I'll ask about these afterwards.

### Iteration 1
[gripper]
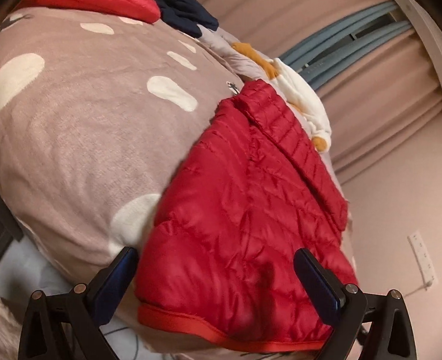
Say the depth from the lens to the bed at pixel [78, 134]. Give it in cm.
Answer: 9
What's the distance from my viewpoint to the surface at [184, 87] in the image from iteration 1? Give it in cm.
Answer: 25

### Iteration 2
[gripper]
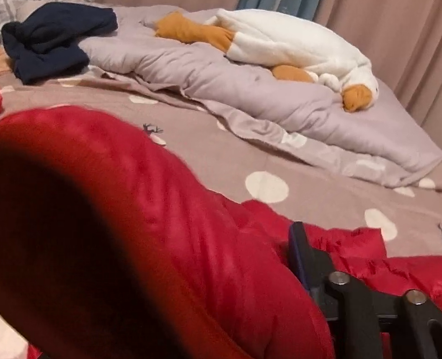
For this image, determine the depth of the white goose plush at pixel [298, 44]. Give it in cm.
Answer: 62

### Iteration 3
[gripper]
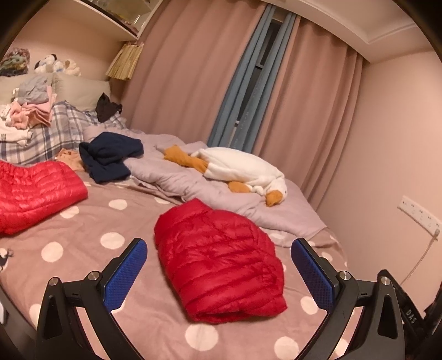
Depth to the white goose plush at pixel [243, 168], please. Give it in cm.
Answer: 89
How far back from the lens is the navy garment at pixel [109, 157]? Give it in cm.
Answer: 67
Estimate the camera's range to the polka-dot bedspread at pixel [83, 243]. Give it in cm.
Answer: 32
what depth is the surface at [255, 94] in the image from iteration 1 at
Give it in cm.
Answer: 30
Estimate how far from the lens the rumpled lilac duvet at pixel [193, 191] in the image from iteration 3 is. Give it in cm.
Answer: 70
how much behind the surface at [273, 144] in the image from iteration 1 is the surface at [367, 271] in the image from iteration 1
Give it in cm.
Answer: 51
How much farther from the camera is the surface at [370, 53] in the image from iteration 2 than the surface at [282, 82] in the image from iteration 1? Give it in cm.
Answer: 33
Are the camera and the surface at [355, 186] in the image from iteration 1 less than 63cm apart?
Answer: no
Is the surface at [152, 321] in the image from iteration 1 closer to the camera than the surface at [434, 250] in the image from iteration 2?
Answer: yes
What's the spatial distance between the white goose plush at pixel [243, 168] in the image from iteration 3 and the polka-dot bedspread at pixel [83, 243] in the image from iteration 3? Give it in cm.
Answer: 79
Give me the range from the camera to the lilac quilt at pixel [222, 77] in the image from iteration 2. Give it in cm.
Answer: 50
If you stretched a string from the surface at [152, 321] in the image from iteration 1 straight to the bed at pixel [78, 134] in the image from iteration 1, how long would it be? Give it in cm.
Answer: 12
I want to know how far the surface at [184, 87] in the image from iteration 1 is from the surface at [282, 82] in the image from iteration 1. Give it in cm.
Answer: 68
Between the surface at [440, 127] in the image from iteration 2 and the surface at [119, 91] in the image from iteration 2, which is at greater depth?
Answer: surface at [440, 127] in the image from iteration 2
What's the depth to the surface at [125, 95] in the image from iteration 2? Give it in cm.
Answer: 49
